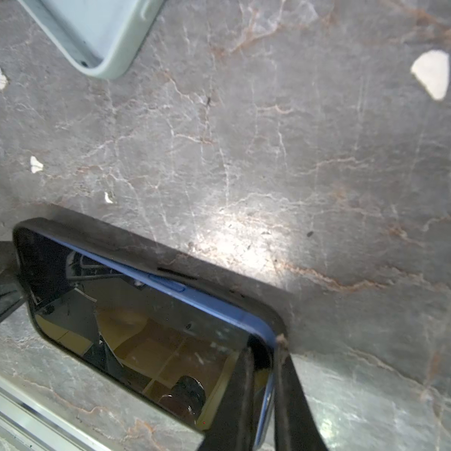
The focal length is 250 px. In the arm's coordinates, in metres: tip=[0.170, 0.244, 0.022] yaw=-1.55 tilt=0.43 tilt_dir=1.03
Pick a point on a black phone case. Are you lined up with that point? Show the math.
Black phone case: at (119, 251)
Going straight down, the gripper lands at: (263, 355)
Offset right in the picture: about -0.077 m
Offset up in the picture: about 0.026 m
Picture right, in the arm's axes = (cos(yaw), sin(yaw)) = (cos(-1.55), sin(-1.55)) = (0.021, -1.000)
Picture up, in the arm's axes = (-sin(yaw), cos(yaw)) = (1.000, 0.021)
Move = offset right * picture right + offset up * picture up = -0.077 * (0.021, -1.000) + 0.026 * (1.000, 0.021) = (0.024, 0.078) m
Target = tip + move = (0.170, 0.244) + (0.024, 0.078) = (0.194, 0.322) m
Distance to move = sqrt(0.024^2 + 0.078^2) = 0.082 m
Lined up (within 0.02 m)? 0.082 >= 0.02, so no
